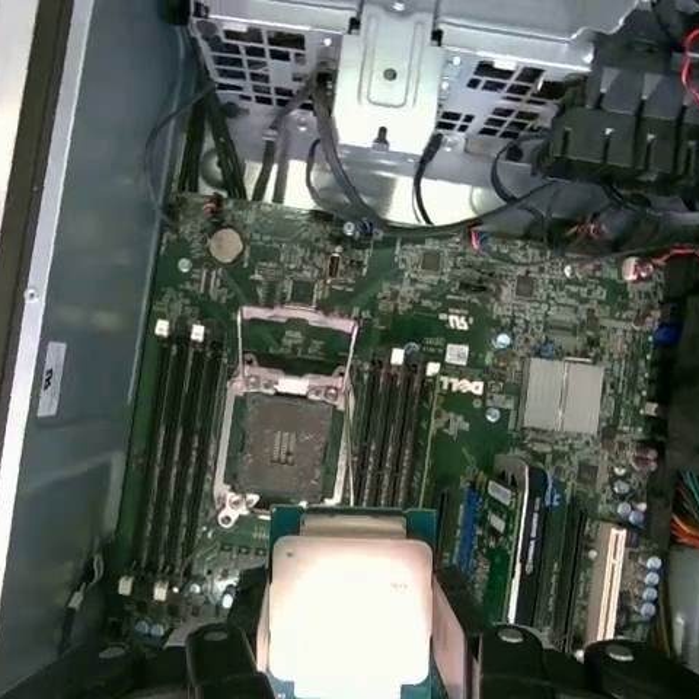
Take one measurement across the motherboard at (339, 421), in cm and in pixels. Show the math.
Physical span ≈ 30.4 cm
Edge pixels: (136, 415), (644, 431)
Apparent span = √((644 − 136)² + (431 − 415)²) = 508 px
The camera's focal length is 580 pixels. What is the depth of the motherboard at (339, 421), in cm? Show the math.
Depth = focal length × physical span / apparent span = 580 × 30.4 / 508 = 34.7 cm
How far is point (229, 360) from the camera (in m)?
0.344
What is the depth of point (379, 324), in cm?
34.6
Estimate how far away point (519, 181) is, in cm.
36.4
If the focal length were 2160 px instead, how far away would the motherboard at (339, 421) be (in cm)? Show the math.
Depth = focal length × physical span / apparent span = 2160 × 30.4 / 508 = 129.3 cm
